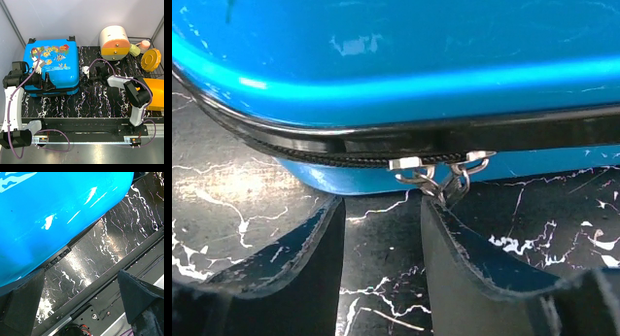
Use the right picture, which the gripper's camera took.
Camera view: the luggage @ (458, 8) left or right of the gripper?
right
